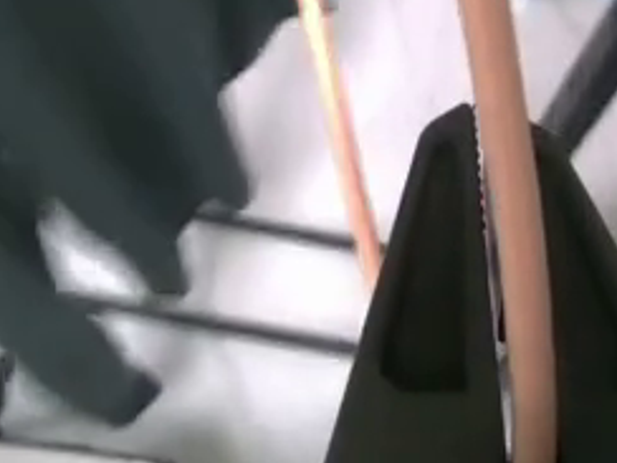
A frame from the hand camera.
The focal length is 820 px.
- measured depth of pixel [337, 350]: 110.1 centimeters
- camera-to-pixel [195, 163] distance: 69.8 centimeters
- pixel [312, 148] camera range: 120.7 centimeters
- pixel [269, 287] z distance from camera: 113.2 centimeters
